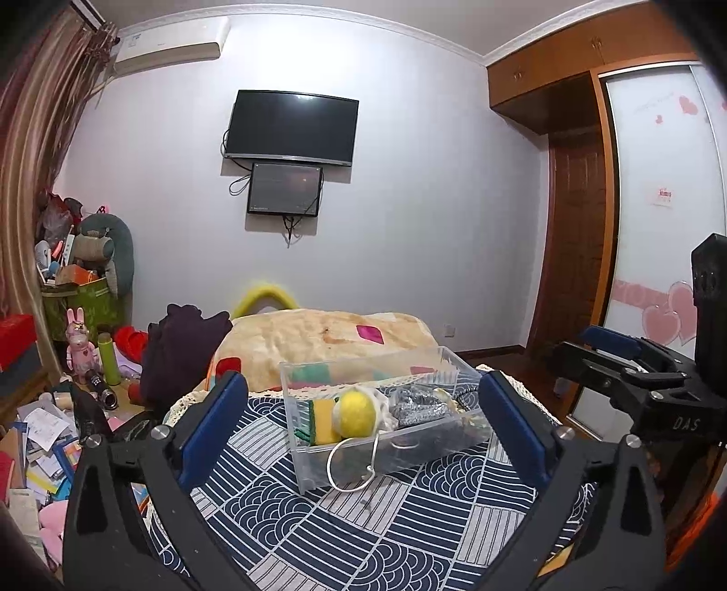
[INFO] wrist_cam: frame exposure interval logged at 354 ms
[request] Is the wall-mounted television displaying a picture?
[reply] No, its screen is dark.
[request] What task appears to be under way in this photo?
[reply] The gripper appears to be positioned to handle the items in a clear plastic bin.
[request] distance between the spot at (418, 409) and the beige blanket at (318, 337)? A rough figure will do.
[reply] Looks like 56 centimetres.
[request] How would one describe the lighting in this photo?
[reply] The room is evenly and fairly brightly lit, with no harsh shadows over the main scene.
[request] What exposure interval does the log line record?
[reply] The log line records an exposure interval of 354 ms.
